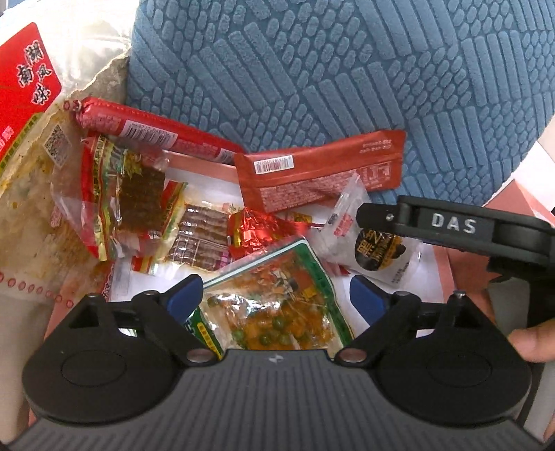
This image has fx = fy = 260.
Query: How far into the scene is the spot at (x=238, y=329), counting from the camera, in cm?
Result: About 16.0 cm.
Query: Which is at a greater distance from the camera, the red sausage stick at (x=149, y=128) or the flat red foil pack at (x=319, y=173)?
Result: My answer is the flat red foil pack.
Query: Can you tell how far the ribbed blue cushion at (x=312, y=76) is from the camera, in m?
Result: Maybe 0.167 m.
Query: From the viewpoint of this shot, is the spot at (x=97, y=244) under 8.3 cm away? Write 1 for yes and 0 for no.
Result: 0
